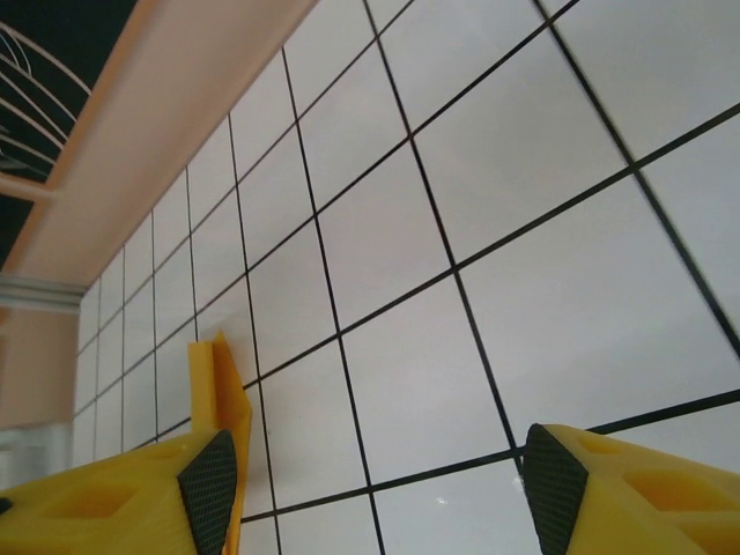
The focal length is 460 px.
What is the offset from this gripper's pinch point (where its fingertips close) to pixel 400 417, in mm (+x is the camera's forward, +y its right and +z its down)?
(174, 16, 45)

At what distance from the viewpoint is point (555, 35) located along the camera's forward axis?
239mm

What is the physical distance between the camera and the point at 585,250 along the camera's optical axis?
210 millimetres

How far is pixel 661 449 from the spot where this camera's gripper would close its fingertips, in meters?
0.14

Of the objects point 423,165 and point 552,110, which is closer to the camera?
point 552,110

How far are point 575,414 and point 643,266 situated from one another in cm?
7.0

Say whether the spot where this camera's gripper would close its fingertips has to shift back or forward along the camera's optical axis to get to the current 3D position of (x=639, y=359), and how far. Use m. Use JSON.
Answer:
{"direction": "forward", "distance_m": 0.094}

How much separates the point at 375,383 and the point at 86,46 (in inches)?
17.02

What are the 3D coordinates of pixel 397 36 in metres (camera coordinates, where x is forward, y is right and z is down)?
(0.326, 0.020, -0.177)

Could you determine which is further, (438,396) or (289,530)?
(289,530)

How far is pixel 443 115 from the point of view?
0.28m

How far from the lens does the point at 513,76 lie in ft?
0.83

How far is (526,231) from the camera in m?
0.23

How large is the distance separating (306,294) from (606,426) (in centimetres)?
22.1

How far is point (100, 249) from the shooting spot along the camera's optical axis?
0.72m

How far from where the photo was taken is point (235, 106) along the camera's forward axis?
0.49 m

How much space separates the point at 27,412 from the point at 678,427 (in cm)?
84.9

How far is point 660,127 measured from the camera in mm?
196

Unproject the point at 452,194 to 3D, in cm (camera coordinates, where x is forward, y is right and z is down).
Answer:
(26.8, 4.9, -5.1)

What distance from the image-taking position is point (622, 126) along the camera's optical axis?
0.680ft

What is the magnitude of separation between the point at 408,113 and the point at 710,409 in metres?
0.23

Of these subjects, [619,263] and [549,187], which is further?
[549,187]

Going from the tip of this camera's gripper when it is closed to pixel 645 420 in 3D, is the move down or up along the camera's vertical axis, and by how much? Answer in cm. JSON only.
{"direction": "down", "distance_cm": 2.1}

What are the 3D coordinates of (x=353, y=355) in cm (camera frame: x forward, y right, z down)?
(30.3, -1.1, 4.8)

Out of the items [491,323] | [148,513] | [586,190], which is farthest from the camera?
[491,323]

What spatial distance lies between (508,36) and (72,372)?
0.82m

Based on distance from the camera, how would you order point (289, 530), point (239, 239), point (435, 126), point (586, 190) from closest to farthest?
point (586, 190) < point (435, 126) < point (289, 530) < point (239, 239)
